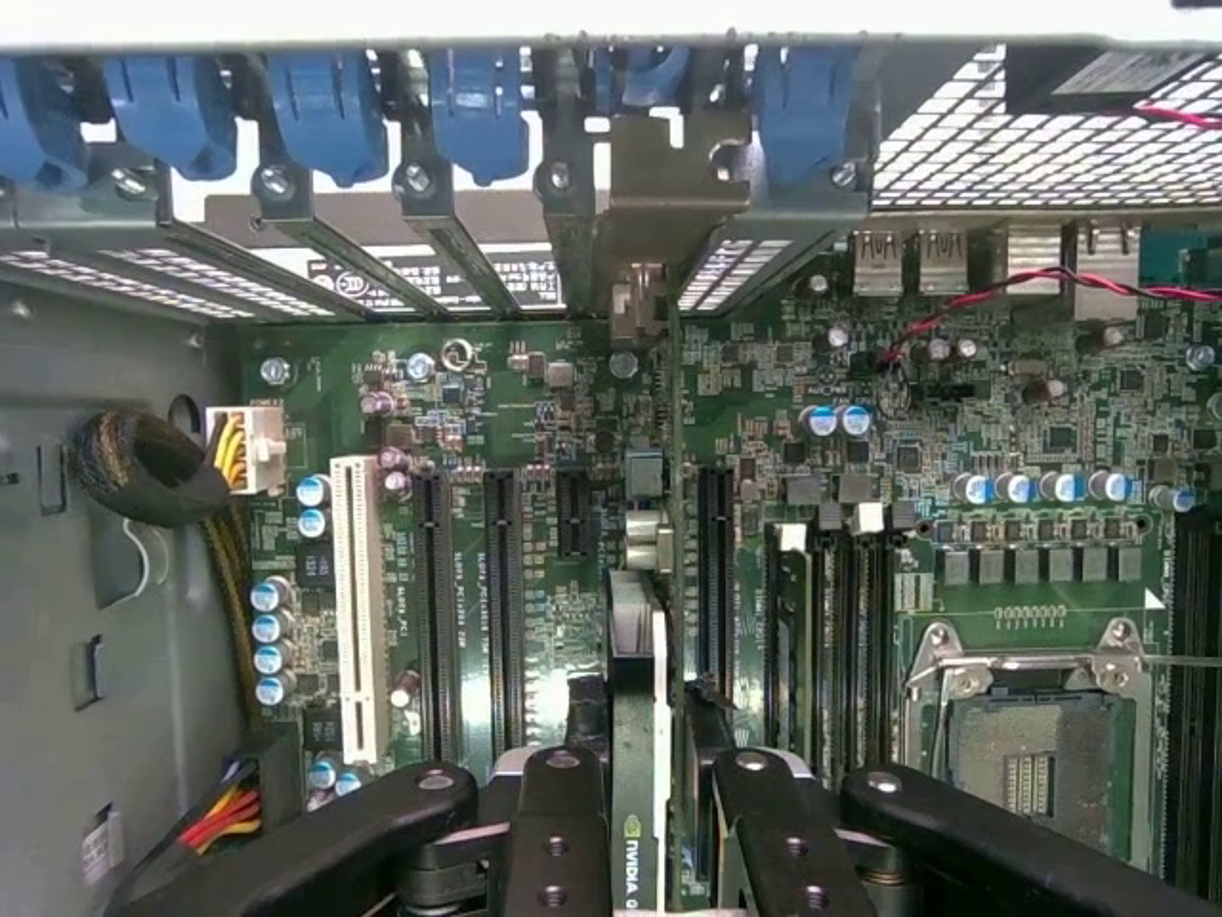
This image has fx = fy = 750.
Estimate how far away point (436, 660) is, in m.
0.22
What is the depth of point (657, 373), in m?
0.22
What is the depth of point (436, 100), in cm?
9.3
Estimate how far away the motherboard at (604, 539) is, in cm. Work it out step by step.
Actual size ≈ 27.5 cm
Opposite edges: (252, 512), (1173, 585)
Size in pixels = sqrt((1173 - 252)^2 + (585 - 512)^2) = 924 px
Distance = focal length * actual size / size in pixels = 750 * 27.5 / 924 = 22.3 cm
